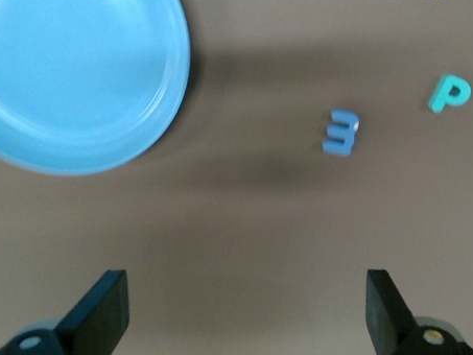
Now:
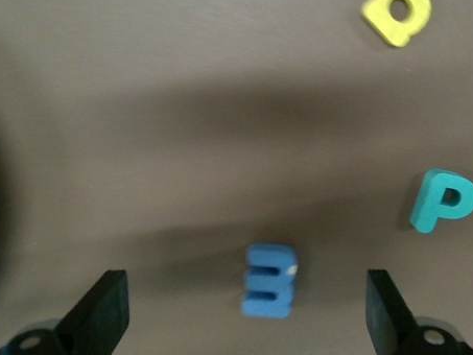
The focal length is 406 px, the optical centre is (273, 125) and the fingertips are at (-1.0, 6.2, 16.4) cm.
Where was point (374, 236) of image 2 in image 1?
[406, 112]
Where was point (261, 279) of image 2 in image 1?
[337, 131]
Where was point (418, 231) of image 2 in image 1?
[432, 111]
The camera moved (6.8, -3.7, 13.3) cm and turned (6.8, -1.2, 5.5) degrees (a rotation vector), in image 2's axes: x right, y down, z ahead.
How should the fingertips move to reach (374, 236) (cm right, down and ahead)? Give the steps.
Match in image 1: (406, 112)
Lens distortion: small
Without the rotation = (406, 112) rotated by (-6.8, 1.2, -5.5) degrees = (416, 147)
Parallax in y = 147 − 236 = -89 px
Pixels from centre = 147 − 125 = 22 px
Depth = (focal length × move down − pixels from centre × move ahead) ÷ parallax = (406 × (-3.7) − 22 × 13.3) ÷ (-89) = (-1502.2 − 292.6) ÷ (-89) = -1794.8 ÷ (-89) = 20.2 cm
Right of the camera = (x − centre x) × depth ÷ focal length = (374 − 273) × 20.2 ÷ 406 = 5.0 cm
Down from the camera = (y − centre y) × depth ÷ focal length = (236 − 125) × 20.2 ÷ 406 = 5.5 cm
Offset = (right, down, depth) − fingertips = (5.0, 5.5, 20.2) − (-1.0, 6.2, 16.4) = (6.0, -0.7, 3.8) cm
Would the fingertips close on that exact spot? no
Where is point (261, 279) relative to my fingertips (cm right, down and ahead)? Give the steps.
Match in image 1: (337, 131)
Lens distortion: small
Without the rotation = (337, 131) rotated by (-6.8, 1.2, -5.5) degrees = (349, 173)
Parallax in y = 173 − 279 = -106 px
Pixels from centre = 173 − 125 = 48 px
Depth = (focal length × move down − pixels from centre × move ahead) ÷ parallax = (406 × (-3.7) − 48 × 13.3) ÷ (-106) = (-1502.2 − 638.4) ÷ (-106) = -2140.6 ÷ (-106) = 20.2 cm
Right of the camera = (x − centre x) × depth ÷ focal length = (261 − 273) × 20.2 ÷ 406 = -0.6 cm
Down from the camera = (y − centre y) × depth ÷ focal length = (279 − 125) × 20.2 ÷ 406 = 7.7 cm
Offset = (right, down, depth) − fingertips = (-0.6, 7.7, 20.2) − (-1.0, 6.2, 16.4) = (0.4, 1.5, 3.8) cm
Would the fingertips close on that exact spot? no
